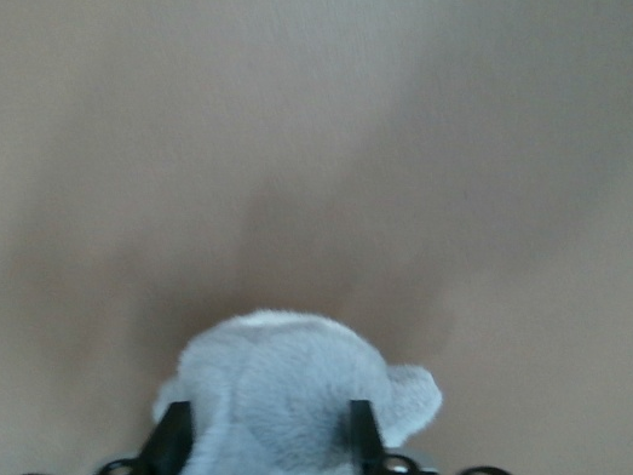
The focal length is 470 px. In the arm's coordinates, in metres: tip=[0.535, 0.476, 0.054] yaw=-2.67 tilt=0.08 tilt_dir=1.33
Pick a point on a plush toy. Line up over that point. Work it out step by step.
Plush toy: pixel (274, 394)
Spot straight below the gripper: (269, 422)
Gap right in the picture ~ 0.003 m
Gap up in the picture ~ 0.014 m
Picture right, in the arm's axes = (cos(yaw), sin(yaw)) = (cos(-2.67), sin(-2.67)) = (-0.891, -0.454)
Picture up, in the arm's axes = (-sin(yaw), cos(yaw)) = (0.454, -0.891)
Move = gap right * picture right + gap up * picture up = 0.003 * (-0.891, -0.454) + 0.014 * (0.454, -0.891) = (0.004, -0.014) m
New position = tip + move = (0.535, 0.476) + (0.004, -0.014) = (0.539, 0.462) m
Distance to move = sqrt(0.004**2 + (-0.014)**2) = 0.015 m
Lined up before the move (within 0.02 m)? 0.015 < 0.02, so yes
